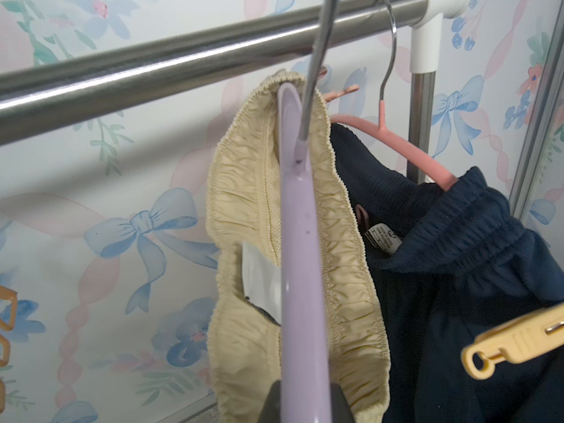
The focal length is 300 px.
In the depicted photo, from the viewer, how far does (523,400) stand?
17.9 centimetres

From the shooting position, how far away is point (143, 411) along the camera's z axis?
57.5cm

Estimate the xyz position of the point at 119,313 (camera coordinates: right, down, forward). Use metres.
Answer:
(-0.245, 0.148, 0.478)

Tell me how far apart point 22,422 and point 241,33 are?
2.118ft

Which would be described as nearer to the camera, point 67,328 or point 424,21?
point 424,21

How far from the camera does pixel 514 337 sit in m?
0.119

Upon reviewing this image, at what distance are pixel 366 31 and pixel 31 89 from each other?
0.576ft

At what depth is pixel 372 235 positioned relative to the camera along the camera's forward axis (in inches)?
10.35

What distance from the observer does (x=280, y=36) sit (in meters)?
0.164

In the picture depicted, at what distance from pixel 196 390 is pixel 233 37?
0.624 m

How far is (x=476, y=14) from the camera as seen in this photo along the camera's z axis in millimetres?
468

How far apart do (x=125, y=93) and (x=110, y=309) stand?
1.378 ft

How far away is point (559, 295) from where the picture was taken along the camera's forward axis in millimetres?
133

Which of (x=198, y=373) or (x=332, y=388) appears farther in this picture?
(x=198, y=373)

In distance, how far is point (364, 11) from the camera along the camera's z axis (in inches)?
7.25

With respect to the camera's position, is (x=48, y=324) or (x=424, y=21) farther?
(x=48, y=324)

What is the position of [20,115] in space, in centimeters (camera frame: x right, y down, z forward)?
(-9.9, -3.4, 12.7)
